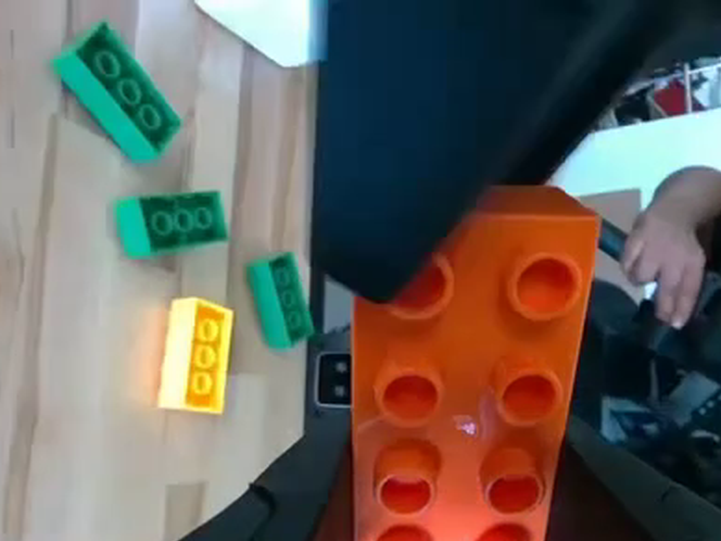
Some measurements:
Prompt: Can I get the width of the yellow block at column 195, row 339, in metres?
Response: 0.035 m wide.

